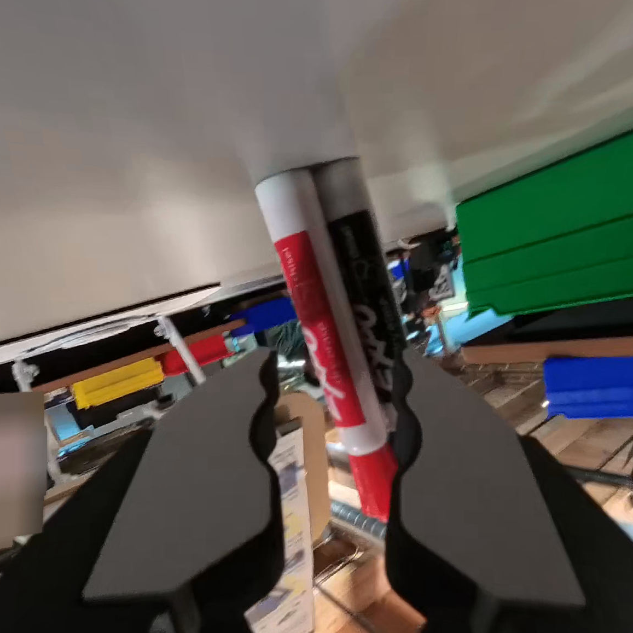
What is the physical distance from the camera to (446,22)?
0.083 m

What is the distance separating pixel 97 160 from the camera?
92 mm

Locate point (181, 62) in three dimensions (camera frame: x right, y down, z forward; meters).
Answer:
(-0.019, -0.035, 0.070)

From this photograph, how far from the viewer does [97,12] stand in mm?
56

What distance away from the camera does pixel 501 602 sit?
0.056 m

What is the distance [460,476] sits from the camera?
0.079 metres

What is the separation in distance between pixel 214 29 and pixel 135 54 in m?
0.011

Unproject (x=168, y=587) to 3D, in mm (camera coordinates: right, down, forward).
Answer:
(-21, 40, 60)

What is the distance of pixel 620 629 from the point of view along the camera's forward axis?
0.052m

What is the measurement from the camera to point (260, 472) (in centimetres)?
8.1

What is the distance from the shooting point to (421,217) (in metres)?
0.428

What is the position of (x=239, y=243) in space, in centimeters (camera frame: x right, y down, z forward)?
(-3.9, -3.6, 24.5)

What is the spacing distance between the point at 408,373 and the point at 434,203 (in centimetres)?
25.9

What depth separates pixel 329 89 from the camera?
95 mm
